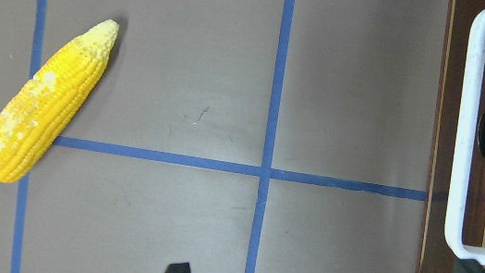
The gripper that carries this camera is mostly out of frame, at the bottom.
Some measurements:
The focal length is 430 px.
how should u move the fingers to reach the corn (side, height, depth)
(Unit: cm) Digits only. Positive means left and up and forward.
(+23.4, +3.8, +22.9)
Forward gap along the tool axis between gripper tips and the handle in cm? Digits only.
11.7
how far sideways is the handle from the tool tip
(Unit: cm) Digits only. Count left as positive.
-9.5
